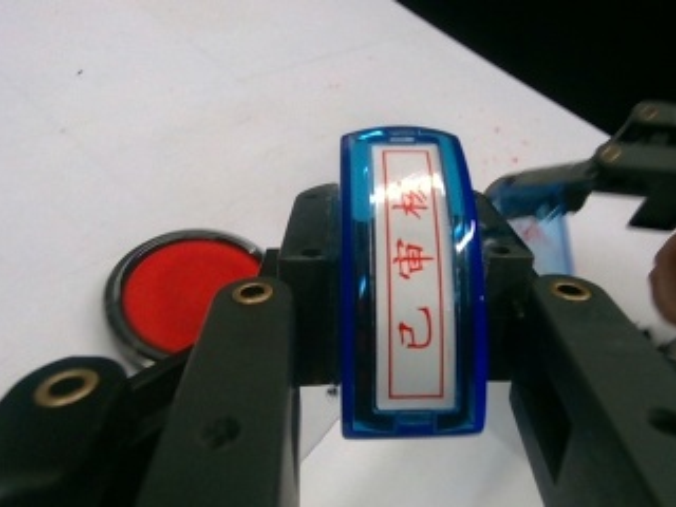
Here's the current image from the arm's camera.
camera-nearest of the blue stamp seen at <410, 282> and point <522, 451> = blue stamp seen at <410, 282>
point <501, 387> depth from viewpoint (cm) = 21
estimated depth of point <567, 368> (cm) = 6
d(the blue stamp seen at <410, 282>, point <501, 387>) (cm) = 15
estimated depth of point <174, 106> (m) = 0.28
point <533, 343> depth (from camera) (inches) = 3
